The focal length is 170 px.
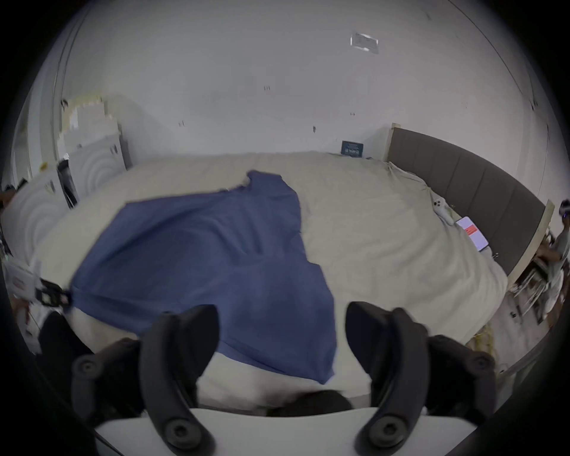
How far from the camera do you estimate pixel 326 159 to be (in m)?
0.934

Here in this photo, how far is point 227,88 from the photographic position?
2.769ft

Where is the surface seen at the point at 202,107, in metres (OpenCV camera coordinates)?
(-0.591, -0.856, 0.906)

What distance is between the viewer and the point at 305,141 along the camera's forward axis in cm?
110.5

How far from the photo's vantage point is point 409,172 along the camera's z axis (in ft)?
2.537

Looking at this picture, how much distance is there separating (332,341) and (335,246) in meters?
0.202

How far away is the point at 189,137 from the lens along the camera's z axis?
1.021 meters

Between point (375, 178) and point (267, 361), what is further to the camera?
point (375, 178)

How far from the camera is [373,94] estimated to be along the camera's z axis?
86.9 cm

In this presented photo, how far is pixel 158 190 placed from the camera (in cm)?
53.6

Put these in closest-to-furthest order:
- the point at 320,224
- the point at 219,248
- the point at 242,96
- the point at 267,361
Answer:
the point at 267,361 < the point at 219,248 < the point at 320,224 < the point at 242,96

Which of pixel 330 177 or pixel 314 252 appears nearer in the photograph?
pixel 314 252

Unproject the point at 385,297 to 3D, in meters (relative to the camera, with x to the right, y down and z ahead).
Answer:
(0.177, 0.123, 0.249)

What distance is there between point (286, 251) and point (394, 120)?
4.616 feet

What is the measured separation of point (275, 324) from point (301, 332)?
3.8cm

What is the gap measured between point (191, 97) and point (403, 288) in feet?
4.936

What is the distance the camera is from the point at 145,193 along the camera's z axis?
51.7 cm

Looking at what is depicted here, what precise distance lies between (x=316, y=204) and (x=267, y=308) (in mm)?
337

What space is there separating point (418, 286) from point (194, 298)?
0.421 metres

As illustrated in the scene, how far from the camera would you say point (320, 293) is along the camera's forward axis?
9.98 inches

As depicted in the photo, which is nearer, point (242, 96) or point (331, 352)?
point (331, 352)

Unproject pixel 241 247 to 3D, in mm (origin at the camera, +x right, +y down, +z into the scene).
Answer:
(-86, 38, 327)

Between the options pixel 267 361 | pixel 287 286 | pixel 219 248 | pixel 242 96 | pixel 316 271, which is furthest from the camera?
pixel 242 96
